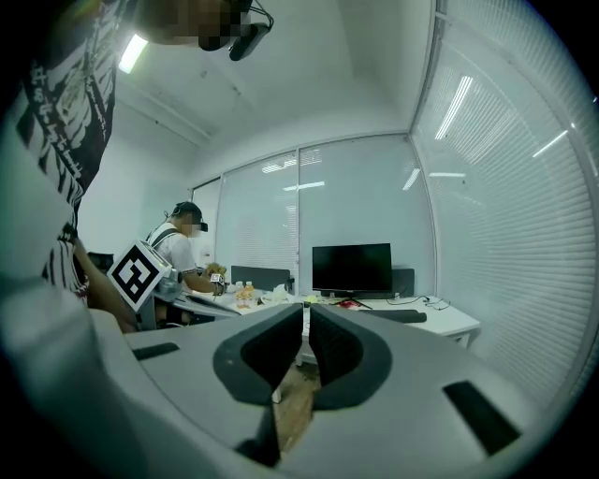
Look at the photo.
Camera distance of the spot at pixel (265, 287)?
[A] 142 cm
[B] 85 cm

[A]

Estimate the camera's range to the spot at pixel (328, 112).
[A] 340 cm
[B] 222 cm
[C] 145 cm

[C]

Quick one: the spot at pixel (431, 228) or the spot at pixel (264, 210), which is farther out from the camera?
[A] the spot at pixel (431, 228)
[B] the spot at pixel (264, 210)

[B]

